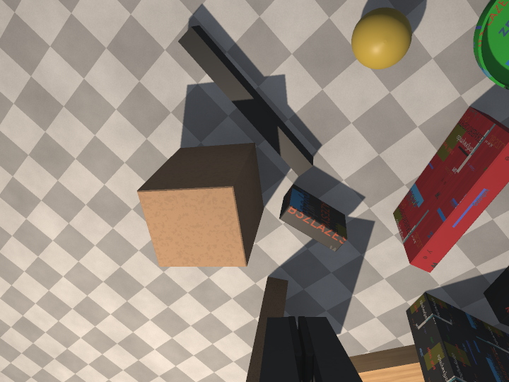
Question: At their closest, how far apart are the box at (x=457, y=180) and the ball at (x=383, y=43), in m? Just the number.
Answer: 0.07

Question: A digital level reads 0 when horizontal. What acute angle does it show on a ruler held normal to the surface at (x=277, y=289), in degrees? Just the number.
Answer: 0

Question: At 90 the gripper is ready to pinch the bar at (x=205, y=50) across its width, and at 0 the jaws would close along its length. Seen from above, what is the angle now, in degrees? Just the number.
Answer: 48

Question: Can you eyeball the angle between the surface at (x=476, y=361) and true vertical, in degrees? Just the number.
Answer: 0

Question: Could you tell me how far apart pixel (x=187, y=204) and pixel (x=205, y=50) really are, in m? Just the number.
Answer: 0.12

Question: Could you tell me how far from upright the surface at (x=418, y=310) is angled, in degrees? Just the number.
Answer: 0

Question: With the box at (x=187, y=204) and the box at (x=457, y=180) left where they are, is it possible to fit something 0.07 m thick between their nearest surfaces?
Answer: yes

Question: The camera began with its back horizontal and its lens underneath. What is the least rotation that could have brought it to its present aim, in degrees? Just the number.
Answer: 28

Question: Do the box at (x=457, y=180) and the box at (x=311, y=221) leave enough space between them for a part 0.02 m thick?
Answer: yes

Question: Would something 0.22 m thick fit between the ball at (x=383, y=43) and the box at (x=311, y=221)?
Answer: no

